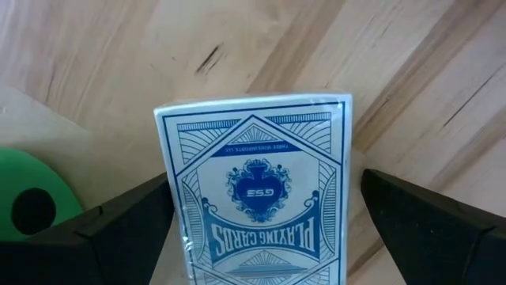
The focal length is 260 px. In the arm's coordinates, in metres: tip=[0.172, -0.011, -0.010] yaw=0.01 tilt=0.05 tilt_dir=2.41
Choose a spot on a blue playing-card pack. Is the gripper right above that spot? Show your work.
Blue playing-card pack: pixel (257, 190)
Where the gripper would land: (276, 185)
Offset right in the image: about -0.008 m
Offset up in the image: about 0.005 m
Image right, in the arm's axes = (cos(yaw), sin(yaw)) = (cos(0.01), sin(0.01)) = (1.000, 0.010)
Image up, in the arm's axes = (-sin(yaw), cos(yaw)) = (-0.010, 1.000)
Move = offset right * image right + offset up * image up = -0.008 * (1.000, 0.010) + 0.005 * (-0.010, 1.000) = (-0.008, 0.005) m
Goal = tip + move = (0.172, -0.011) + (-0.008, 0.005) = (0.164, -0.006) m
Distance to move = sqrt((-0.008)^2 + 0.005^2) = 0.009 m
Lined up (within 0.02 m)? 0.009 < 0.02, so yes
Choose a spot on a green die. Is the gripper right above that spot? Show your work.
Green die: pixel (32, 198)
Where the gripper would land: (276, 185)
Offset right in the image: about -0.091 m
Offset up in the image: about 0.002 m
Image right, in the arm's axes = (cos(yaw), sin(yaw)) = (cos(0.01), sin(0.01)) = (1.000, 0.010)
Image up, in the arm's axes = (-sin(yaw), cos(yaw)) = (-0.010, 1.000)
Move = offset right * image right + offset up * image up = -0.091 * (1.000, 0.010) + 0.002 * (-0.010, 1.000) = (-0.091, 0.001) m
Goal = tip + move = (0.172, -0.011) + (-0.091, 0.001) = (0.081, -0.010) m
Distance to move = sqrt((-0.091)^2 + 0.001^2) = 0.091 m
Lined up (within 0.02 m)? 0.091 >= 0.02, so no
